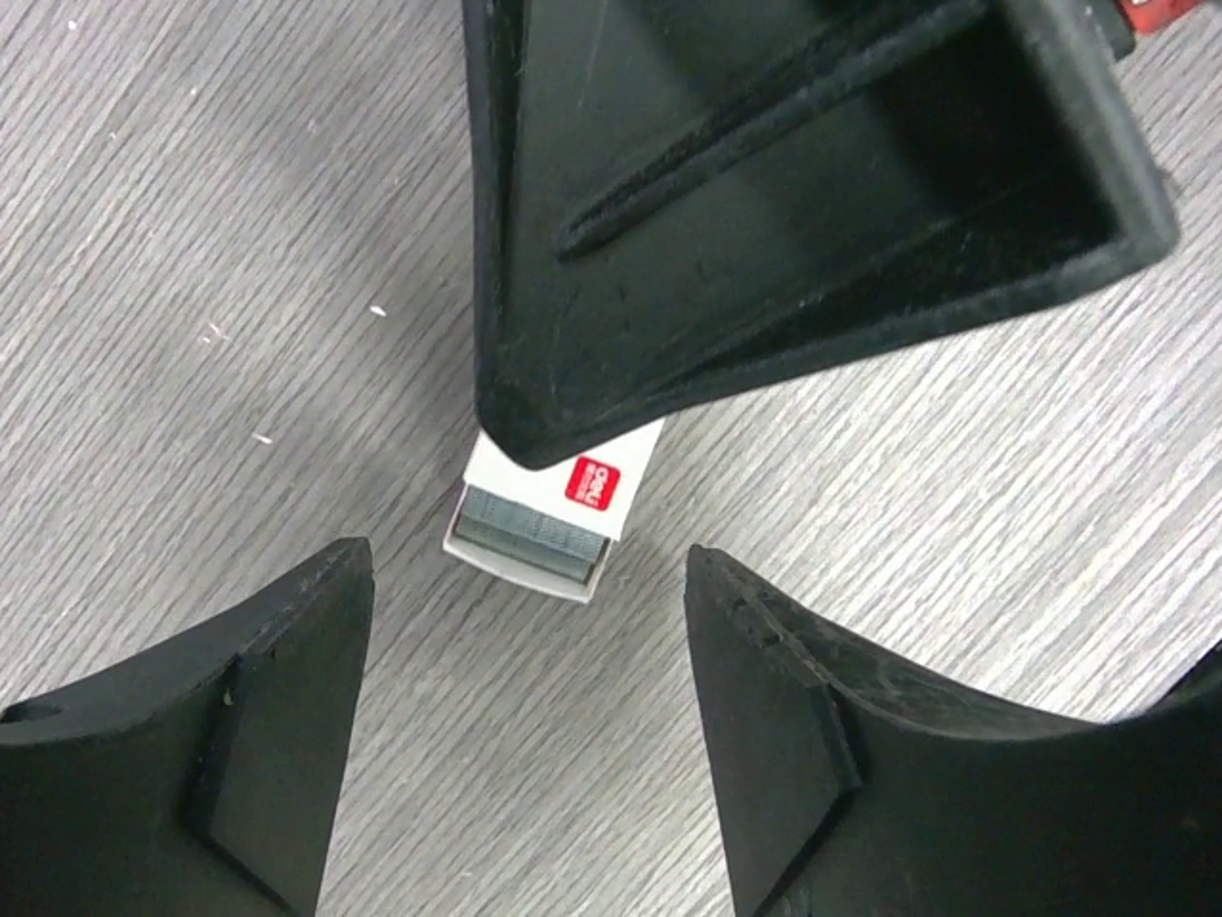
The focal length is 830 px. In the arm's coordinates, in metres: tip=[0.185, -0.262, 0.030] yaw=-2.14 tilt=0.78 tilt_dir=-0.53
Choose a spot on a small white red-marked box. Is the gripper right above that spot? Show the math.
Small white red-marked box: at (537, 520)
Going straight down, the gripper lands at: (523, 559)
Offset right in the picture ~ 0.003 m
Offset up in the picture ~ 0.007 m
Picture right, in the arm's axes = (cos(yaw), sin(yaw)) = (cos(-2.14), sin(-2.14)) = (-0.539, -0.842)
Picture up, in the arm's axes = (-sin(yaw), cos(yaw)) = (0.842, -0.539)
Move = offset right * picture right + offset up * picture up = 0.003 * (-0.539, -0.842) + 0.007 * (0.842, -0.539) = (0.004, -0.006) m
New position = tip + move = (0.185, -0.262) + (0.004, -0.006) = (0.189, -0.268) m
Length of the move = sqrt(0.004**2 + (-0.006)**2) = 0.007 m
Lined up (within 0.02 m)? 0.007 < 0.02, so yes
